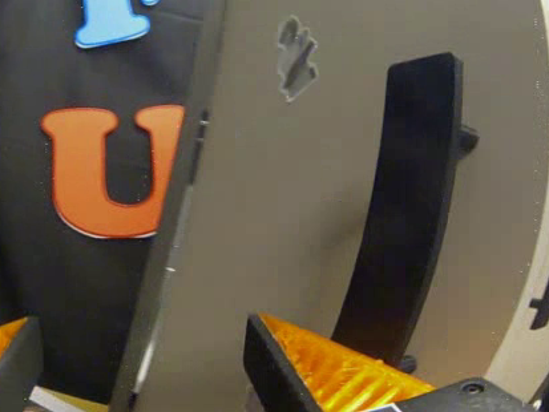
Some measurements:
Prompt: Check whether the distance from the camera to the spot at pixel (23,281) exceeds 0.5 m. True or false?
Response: true

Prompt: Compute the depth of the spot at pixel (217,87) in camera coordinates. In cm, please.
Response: about 29.5 cm

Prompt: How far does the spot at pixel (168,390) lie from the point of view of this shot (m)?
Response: about 0.276 m

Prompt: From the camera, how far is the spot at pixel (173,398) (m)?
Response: about 0.270 m

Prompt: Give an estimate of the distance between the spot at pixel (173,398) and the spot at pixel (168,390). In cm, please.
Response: about 0.9 cm

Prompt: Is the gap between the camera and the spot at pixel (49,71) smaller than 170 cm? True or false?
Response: true

